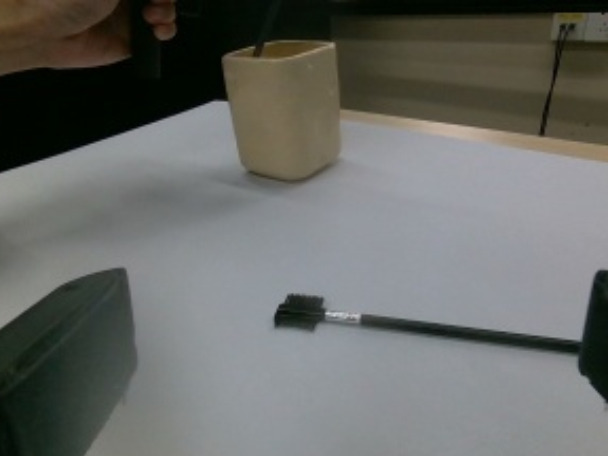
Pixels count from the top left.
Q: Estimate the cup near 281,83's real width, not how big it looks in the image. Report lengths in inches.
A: 3.8 inches
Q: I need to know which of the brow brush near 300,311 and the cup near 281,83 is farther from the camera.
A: The cup
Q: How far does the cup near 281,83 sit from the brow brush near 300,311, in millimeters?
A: 203 millimeters
